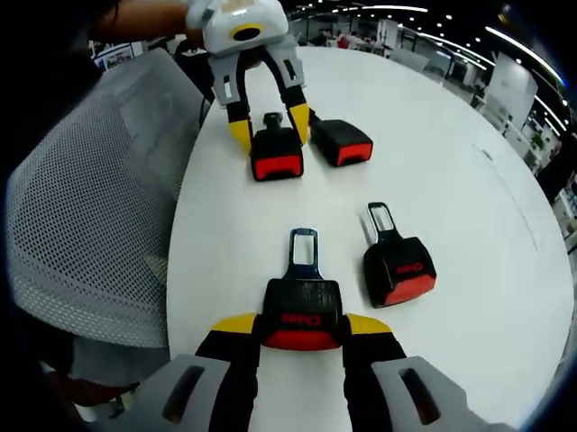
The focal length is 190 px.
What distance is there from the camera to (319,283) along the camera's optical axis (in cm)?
12.1

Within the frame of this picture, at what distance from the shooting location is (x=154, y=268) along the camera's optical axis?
155 mm

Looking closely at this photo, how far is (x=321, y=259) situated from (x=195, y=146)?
0.785 feet

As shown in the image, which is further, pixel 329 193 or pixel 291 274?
pixel 329 193

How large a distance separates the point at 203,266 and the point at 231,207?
64 mm

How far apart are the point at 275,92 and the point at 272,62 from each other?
0.22m

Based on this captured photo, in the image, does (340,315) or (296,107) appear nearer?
(340,315)

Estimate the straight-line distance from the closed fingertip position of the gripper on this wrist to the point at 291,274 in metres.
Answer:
0.03

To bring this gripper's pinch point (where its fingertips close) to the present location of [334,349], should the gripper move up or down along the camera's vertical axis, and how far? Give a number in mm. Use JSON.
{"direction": "down", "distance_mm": 31}

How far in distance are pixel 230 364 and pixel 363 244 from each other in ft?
0.46

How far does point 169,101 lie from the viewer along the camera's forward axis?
23.7 cm

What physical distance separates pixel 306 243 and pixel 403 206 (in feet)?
0.37

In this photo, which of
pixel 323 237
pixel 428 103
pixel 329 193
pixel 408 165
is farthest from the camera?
pixel 428 103

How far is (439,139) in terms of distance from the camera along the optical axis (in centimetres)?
27.2

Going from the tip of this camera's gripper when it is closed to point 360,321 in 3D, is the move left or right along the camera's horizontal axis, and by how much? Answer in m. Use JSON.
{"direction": "right", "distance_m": 0.032}

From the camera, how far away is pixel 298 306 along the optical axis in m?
0.11

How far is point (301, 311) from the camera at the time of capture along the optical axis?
0.349 ft

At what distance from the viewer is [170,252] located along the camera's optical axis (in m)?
0.15

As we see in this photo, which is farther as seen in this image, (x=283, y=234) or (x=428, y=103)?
(x=428, y=103)

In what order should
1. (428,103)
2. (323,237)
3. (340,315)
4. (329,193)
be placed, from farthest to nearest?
(428,103) → (329,193) → (323,237) → (340,315)

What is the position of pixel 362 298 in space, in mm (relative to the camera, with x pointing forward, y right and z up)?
(135, 53, -59)

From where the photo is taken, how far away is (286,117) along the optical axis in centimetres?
27.4

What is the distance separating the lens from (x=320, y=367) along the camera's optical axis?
0.11 meters

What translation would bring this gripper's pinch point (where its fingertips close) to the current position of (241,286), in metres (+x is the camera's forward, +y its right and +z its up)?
(0.015, -0.046, 0.011)

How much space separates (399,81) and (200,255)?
0.83m

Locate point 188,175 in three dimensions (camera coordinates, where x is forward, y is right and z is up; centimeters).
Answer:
(20.7, -13.1, 5.8)

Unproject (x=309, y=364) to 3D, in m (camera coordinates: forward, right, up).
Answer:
(0.109, 0.011, -0.101)
